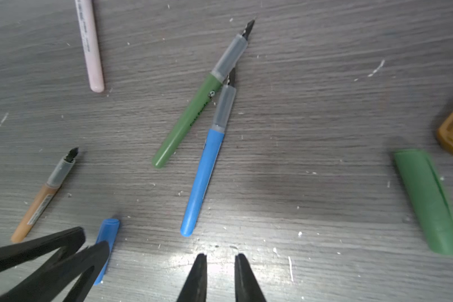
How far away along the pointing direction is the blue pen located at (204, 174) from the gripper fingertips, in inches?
2 in
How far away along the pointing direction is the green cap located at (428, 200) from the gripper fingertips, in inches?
1 in
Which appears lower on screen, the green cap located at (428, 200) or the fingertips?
The fingertips
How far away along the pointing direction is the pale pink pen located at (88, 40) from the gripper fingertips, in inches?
5 in
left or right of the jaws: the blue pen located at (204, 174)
Left
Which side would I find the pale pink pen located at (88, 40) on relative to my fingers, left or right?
Left
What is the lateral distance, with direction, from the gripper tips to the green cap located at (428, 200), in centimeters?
Right by 11 cm
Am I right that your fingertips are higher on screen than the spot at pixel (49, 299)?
Yes
